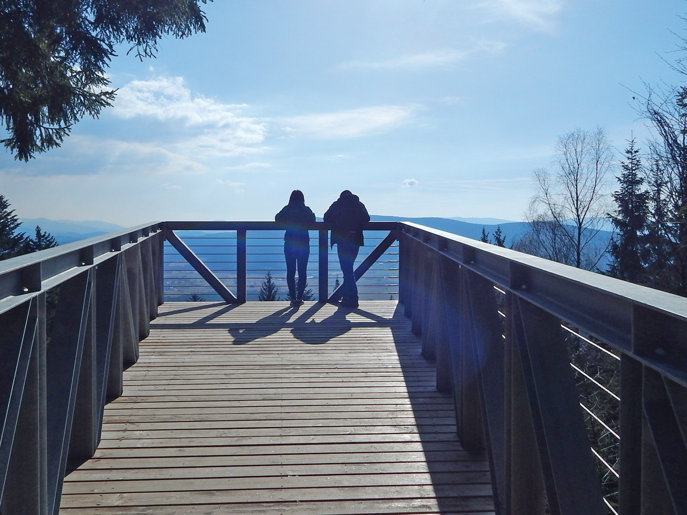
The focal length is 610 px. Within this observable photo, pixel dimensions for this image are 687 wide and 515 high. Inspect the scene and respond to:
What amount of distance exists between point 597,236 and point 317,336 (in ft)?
102

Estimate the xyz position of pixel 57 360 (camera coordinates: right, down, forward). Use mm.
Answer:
(-1379, 495, 2881)

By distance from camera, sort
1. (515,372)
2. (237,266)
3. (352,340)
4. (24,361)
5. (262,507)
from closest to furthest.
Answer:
(24,361)
(515,372)
(262,507)
(352,340)
(237,266)

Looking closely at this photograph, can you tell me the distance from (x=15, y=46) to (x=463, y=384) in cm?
733

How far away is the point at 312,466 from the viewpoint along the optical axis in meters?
3.46

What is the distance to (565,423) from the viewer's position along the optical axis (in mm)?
2093

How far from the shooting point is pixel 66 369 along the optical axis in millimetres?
2887

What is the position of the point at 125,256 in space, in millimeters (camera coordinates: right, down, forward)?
(-1822, -9, 5033)

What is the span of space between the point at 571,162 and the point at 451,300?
3287cm

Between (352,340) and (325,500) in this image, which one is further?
(352,340)

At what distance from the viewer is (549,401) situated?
2143 mm

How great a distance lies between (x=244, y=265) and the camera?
8966mm

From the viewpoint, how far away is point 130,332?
5201 mm

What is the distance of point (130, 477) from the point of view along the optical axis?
3289 millimetres

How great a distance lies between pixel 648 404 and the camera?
4.73 feet

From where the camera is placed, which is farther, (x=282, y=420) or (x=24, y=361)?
(x=282, y=420)

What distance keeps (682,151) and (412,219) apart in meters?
15.4

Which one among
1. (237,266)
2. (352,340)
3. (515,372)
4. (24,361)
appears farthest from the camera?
(237,266)

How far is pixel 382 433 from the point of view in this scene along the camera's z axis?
12.9 feet

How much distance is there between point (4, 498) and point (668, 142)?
75.9ft

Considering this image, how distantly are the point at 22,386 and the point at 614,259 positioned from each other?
29751 mm

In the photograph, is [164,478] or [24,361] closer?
[24,361]

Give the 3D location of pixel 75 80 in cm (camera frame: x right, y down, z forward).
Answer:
(-397, -262, 888)
